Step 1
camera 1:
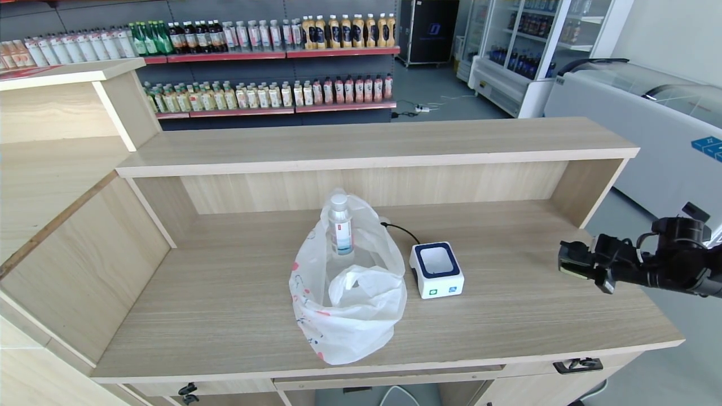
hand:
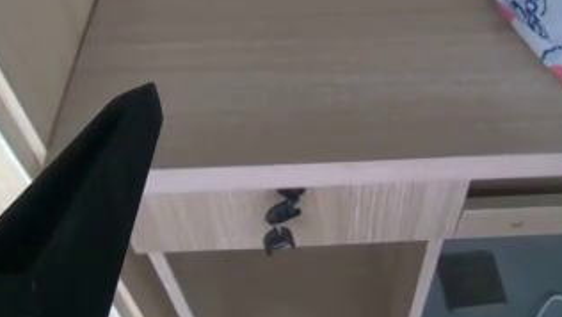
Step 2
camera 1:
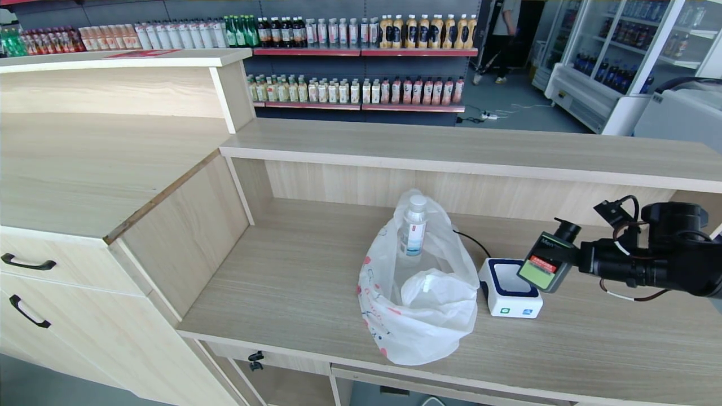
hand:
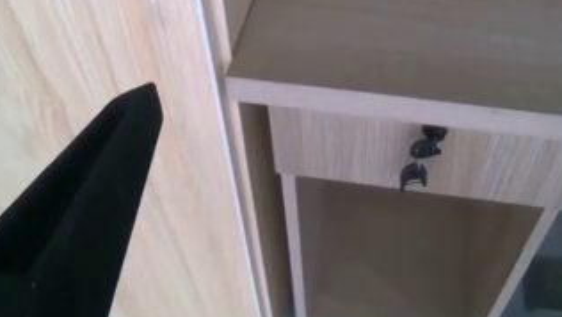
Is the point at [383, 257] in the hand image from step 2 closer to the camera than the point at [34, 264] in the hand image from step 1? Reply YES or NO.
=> NO
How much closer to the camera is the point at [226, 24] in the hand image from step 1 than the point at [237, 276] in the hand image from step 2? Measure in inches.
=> 10.4 inches
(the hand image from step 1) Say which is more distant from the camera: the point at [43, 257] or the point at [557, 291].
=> the point at [557, 291]
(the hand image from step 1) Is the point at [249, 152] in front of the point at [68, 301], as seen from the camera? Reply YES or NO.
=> NO
